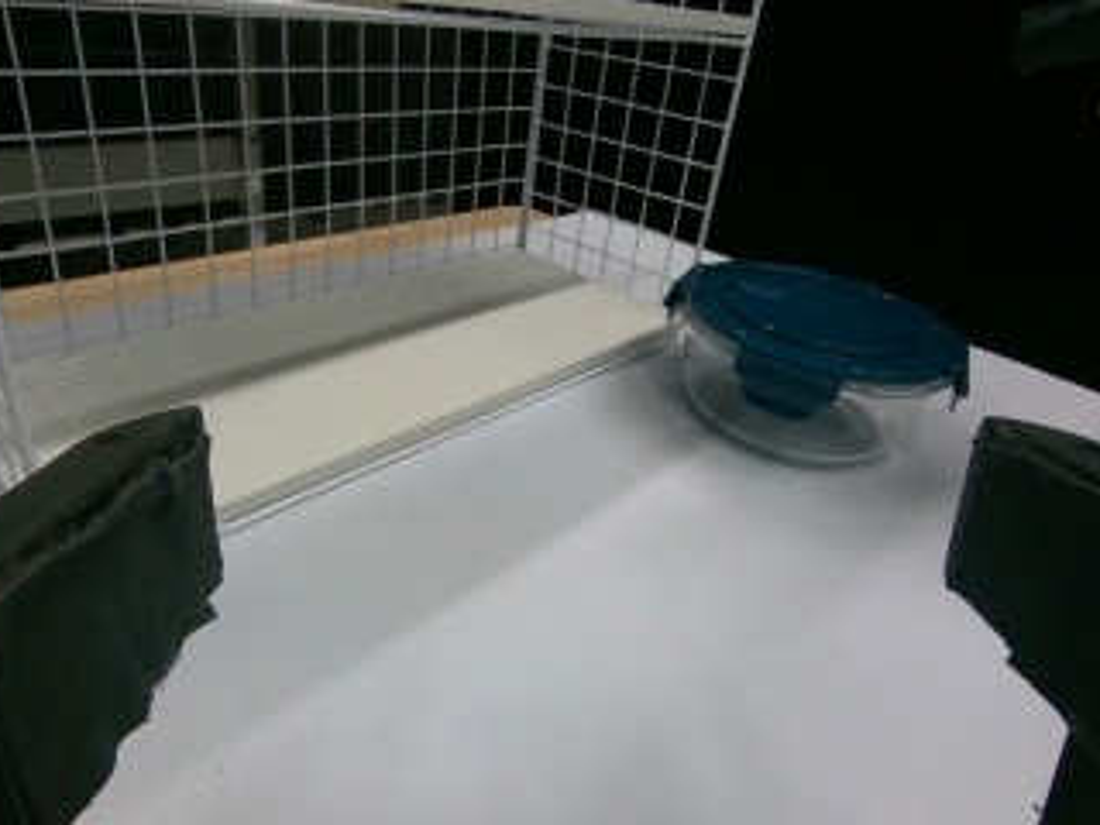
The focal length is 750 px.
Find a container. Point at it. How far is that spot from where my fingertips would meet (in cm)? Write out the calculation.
Where the fingertips would meet: pixel (576, 462), depth ≈ 11.4 cm
Container: pixel (819, 362), depth ≈ 34.7 cm
Forward = object depth - fingertip depth = 34.7 - 11.4 = 23.3 cm
Right of the fingertips ≈ 13.3 cm
Down from the fingertips ≈ -3.1 cm
Total distance = √(forward² + right² + down²) = √(23.3² + 13.3² + (-3.1)²) = 27.0 cm
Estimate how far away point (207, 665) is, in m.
0.24
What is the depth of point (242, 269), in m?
0.51
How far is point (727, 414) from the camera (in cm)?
41.7
